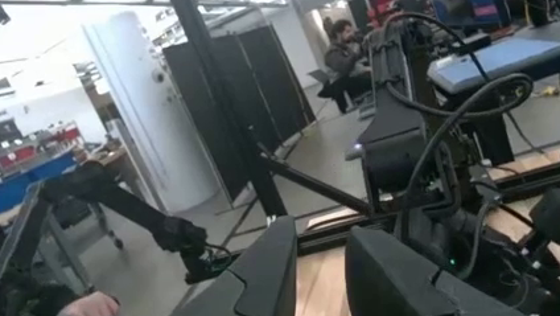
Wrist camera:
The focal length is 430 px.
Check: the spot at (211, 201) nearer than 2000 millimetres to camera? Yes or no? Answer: no
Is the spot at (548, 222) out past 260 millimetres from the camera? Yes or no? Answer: yes
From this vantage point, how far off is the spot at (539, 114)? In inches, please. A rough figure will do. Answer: 134 inches from the camera.
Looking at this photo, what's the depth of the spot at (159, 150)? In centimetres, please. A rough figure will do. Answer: I'd estimate 465 centimetres.
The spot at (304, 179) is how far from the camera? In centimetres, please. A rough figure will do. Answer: Roughly 89 centimetres from the viewpoint.
